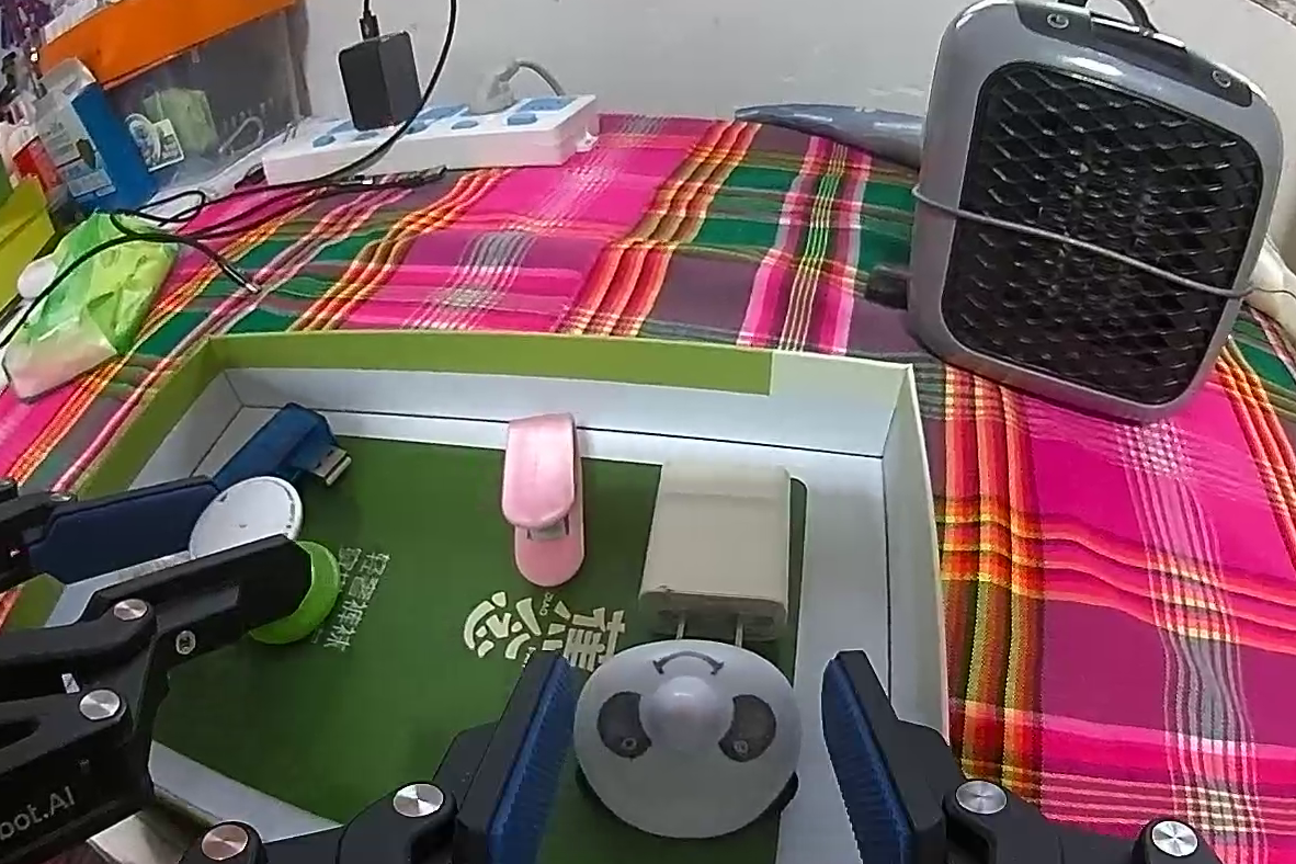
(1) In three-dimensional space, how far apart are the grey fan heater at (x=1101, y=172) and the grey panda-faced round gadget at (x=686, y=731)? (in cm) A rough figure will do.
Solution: roughly 18 centimetres
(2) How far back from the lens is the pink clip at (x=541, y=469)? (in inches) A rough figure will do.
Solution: It's 6 inches away.
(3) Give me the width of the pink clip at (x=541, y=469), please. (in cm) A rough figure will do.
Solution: Best guess: 2 centimetres.
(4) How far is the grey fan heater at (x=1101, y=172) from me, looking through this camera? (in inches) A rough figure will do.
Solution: That's 6 inches.
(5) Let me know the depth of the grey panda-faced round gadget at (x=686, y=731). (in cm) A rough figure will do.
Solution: Depth: 12 centimetres.
